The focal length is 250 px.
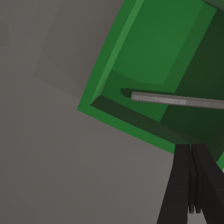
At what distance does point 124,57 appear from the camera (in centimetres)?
20.6

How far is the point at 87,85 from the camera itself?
184 millimetres

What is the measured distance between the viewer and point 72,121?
23.6cm

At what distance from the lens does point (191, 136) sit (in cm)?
21.4

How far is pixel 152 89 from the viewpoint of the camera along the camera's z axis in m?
0.21

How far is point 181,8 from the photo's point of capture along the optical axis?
0.603ft

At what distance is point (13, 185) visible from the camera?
0.915ft

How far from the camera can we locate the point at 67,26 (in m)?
0.21

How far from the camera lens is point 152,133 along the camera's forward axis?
18.6cm
